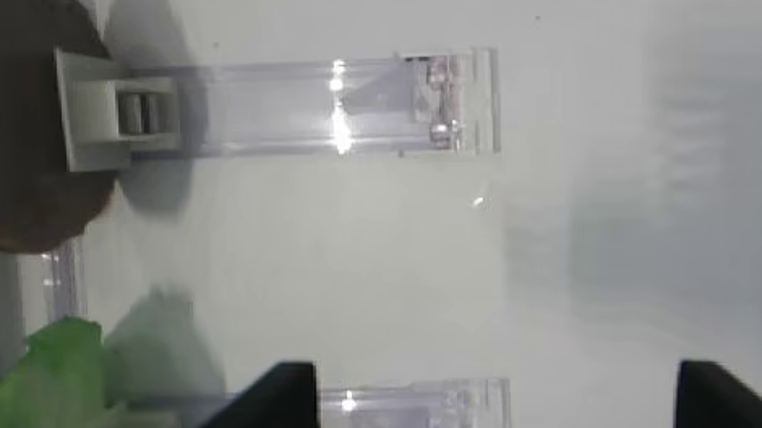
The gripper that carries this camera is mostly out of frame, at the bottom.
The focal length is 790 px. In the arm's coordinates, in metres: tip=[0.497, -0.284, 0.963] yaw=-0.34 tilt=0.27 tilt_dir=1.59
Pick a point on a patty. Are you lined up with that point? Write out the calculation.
Patty: at (15, 96)
Where the gripper would land: (539, 259)
Gap right in the image ≈ -0.151 m
Gap up in the image ≈ 0.056 m
Image right, in the arm's axes = (cos(yaw), sin(yaw)) = (cos(-0.34), sin(-0.34)) = (0.943, -0.333)
Image up, in the arm's axes = (-sin(yaw), cos(yaw)) = (0.333, 0.943)
Move = gap right × image right + gap up × image up = -0.151 × (0.943, -0.333) + 0.056 × (0.333, 0.943) = (-0.124, 0.103) m
New position = tip + move = (0.497, -0.284) + (-0.124, 0.103) = (0.373, -0.181) m
Length of the move = √((-0.124)² + 0.103²) = 0.161 m
Lined up (within 0.02 m)? 0.161 ≥ 0.02, so no
